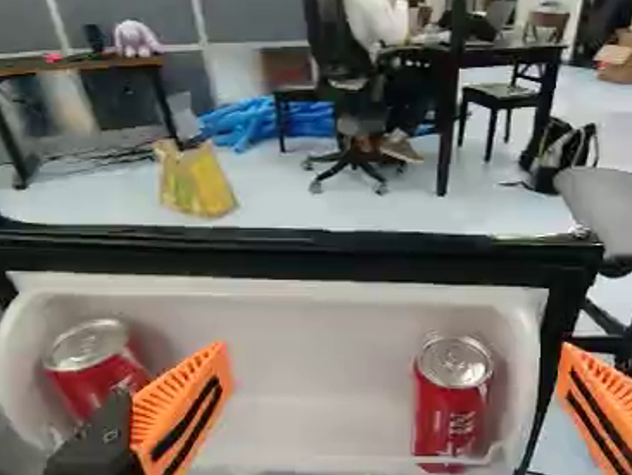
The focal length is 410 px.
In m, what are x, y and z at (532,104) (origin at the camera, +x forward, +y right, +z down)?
(2.549, 1.418, -0.879)

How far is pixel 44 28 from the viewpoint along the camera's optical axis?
9.893 ft

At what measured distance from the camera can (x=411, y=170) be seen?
2.721 metres

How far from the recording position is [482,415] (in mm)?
274

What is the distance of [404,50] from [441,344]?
208.9cm

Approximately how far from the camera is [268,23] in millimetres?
3589

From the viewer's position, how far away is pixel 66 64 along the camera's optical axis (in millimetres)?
2774

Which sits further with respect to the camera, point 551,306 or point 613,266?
point 613,266

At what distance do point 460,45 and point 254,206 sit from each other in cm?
136.0

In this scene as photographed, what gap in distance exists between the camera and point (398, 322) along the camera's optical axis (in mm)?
303

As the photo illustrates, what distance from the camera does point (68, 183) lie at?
114.57 inches

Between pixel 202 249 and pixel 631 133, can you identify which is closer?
pixel 202 249

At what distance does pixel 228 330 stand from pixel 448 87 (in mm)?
2005

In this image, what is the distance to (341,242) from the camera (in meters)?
0.285

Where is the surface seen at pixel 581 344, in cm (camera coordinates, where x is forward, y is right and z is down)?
(105.7, 76.3, 31.0)

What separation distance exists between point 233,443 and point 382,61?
7.053ft

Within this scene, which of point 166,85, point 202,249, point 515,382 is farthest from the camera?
point 166,85

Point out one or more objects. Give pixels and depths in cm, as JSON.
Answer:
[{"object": "door shelf", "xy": [282, 386], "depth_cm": 36.3}]
